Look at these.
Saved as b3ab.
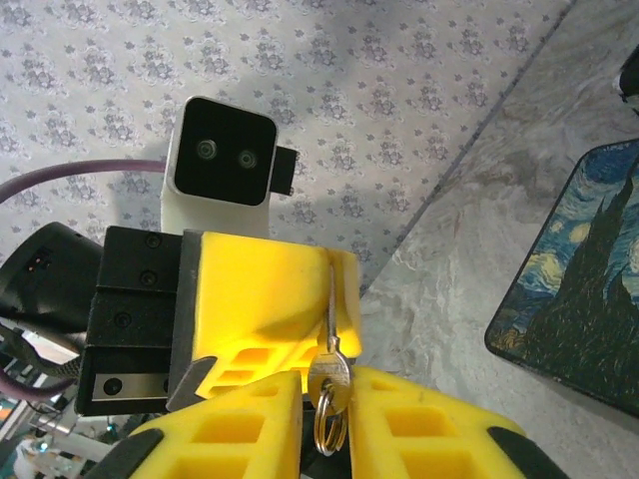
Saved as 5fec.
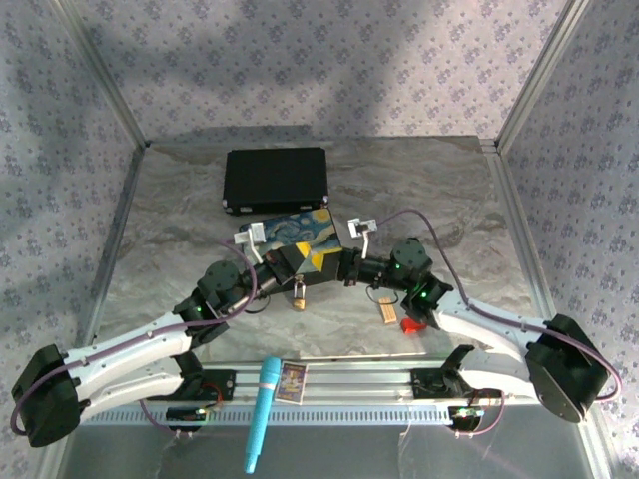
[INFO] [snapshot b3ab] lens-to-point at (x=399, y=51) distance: 65.4 cm
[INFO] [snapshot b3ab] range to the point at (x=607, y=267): 23.2 cm
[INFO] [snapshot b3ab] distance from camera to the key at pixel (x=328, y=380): 8.5 cm
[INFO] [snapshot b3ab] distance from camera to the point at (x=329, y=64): 64.1 cm
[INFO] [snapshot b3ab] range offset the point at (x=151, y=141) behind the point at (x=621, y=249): 39.1 cm
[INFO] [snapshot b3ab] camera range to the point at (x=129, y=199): 59.0 cm
